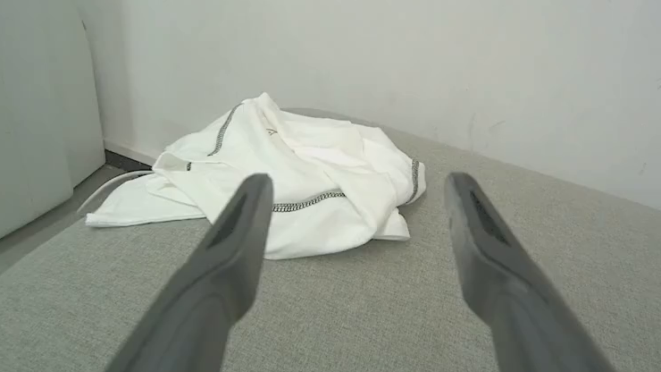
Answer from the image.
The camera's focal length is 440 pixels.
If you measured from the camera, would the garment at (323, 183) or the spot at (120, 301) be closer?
spot at (120, 301)

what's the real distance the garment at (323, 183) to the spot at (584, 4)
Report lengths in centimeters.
47.1

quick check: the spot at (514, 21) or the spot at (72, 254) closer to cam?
spot at (72, 254)

